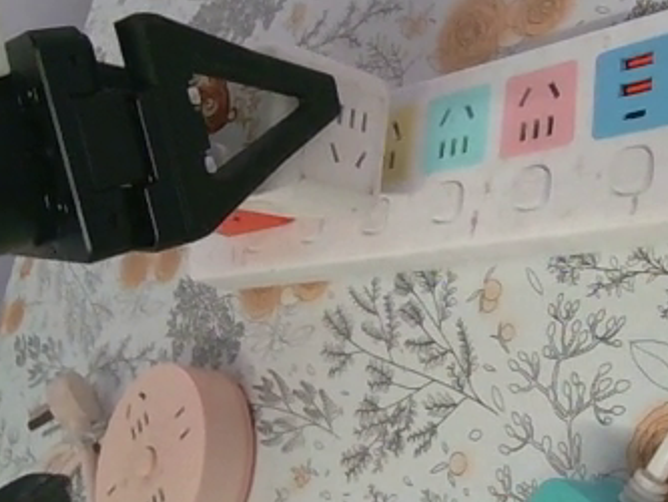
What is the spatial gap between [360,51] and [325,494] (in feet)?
0.742

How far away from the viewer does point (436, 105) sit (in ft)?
1.177

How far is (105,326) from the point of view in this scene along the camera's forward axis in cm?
59.9

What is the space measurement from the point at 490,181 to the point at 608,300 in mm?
63

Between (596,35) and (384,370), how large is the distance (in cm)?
17.3

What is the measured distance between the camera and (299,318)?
442mm

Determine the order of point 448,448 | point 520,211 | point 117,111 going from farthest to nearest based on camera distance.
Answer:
point 448,448, point 520,211, point 117,111

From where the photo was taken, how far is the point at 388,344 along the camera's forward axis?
0.388 metres

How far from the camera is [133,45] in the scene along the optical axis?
0.262 meters

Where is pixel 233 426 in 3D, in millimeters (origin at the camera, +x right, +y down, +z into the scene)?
(-46, 85, 439)

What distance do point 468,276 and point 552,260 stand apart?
0.043 m

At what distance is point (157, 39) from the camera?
26.2 centimetres

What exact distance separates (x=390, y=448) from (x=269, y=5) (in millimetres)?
304

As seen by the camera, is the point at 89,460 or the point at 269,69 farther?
the point at 89,460

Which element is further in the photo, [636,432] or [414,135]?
[414,135]

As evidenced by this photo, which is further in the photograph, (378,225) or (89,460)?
(89,460)

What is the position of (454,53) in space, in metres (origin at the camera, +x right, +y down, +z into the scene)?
(0.058, -0.094, 0.405)

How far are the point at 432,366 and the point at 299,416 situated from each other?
3.40 inches

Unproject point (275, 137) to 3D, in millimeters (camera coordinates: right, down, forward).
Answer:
(-18, -39, 298)

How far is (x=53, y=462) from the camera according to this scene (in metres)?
0.574

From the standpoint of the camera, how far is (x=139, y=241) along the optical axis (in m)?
0.265

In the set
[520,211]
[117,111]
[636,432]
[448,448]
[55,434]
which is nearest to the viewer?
[117,111]

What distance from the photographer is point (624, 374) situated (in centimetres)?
29.2
